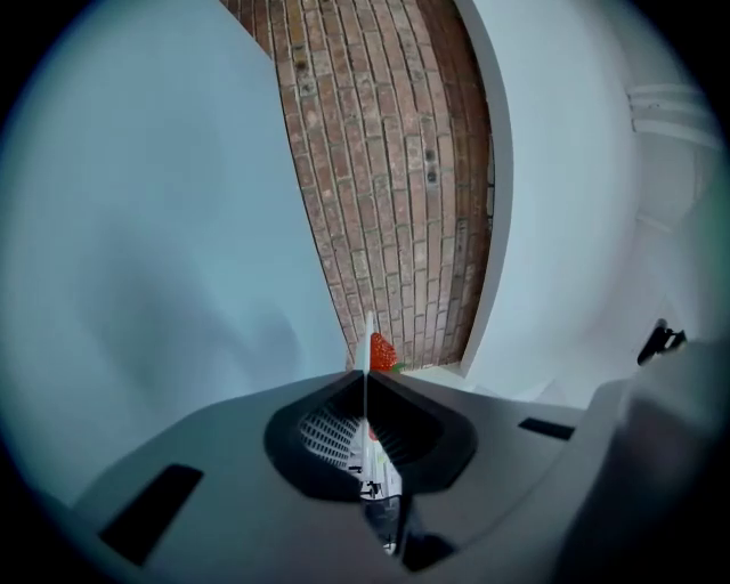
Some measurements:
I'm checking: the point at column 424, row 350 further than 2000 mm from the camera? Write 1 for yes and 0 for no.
0
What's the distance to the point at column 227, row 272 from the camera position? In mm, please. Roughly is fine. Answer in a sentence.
That's 199 mm.
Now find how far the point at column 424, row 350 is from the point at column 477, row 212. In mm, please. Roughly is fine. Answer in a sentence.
It comes to 760 mm.
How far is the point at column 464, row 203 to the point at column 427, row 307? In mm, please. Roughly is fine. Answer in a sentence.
The distance is about 468 mm.
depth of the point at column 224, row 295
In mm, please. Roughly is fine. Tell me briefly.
About 188 mm from the camera.
